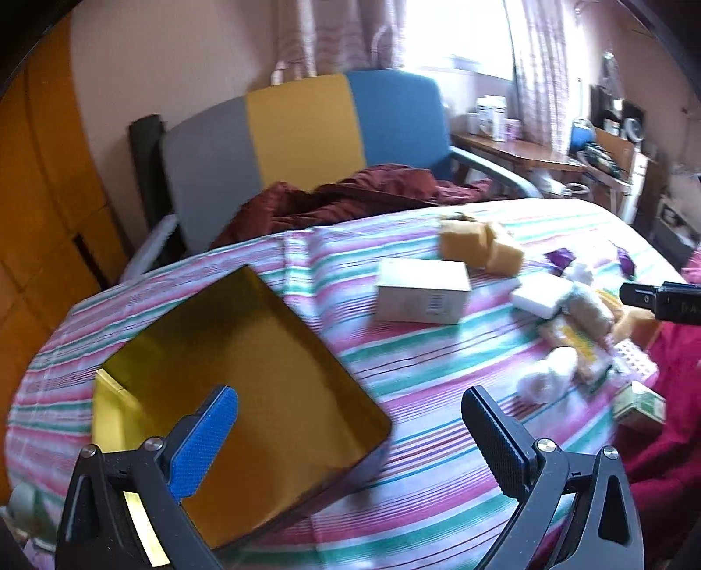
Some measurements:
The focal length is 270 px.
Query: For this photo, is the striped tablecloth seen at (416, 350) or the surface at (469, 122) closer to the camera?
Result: The striped tablecloth seen at (416, 350)
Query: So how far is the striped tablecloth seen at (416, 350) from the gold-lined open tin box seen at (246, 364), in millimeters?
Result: 186 millimeters
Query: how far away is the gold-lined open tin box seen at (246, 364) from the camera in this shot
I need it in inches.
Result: 11.1 inches
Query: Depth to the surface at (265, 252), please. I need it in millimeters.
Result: 450 millimeters
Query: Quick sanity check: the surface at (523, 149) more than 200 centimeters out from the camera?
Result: No
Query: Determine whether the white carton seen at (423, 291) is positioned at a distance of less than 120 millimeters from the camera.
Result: No
